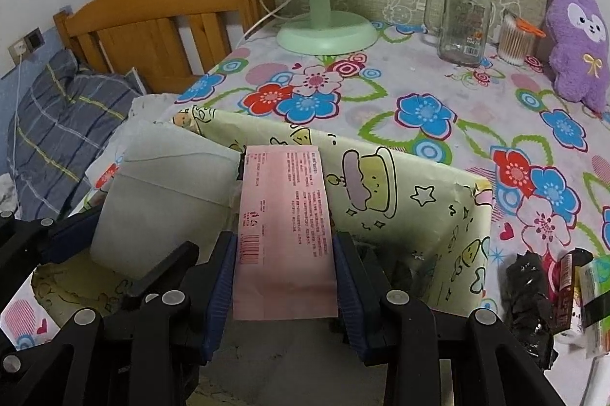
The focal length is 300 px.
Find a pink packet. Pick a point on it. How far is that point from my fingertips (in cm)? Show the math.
Where the fingertips would meet: pixel (286, 247), depth ≈ 12.9 cm
Pink packet: pixel (285, 272), depth ≈ 10.8 cm
Ahead = object depth − fingertip depth = 10.8 − 12.9 = -2.1 cm
Right of the fingertips ≈ -0.1 cm
Down from the fingertips ≈ 0.4 cm
Straight-line distance = √(ahead² + right² + down²) = √((-2.1)² + (-0.1)² + 0.4²) = 2.1 cm
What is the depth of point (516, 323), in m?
0.130
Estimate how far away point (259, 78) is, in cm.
40.7
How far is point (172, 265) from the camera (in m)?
0.115
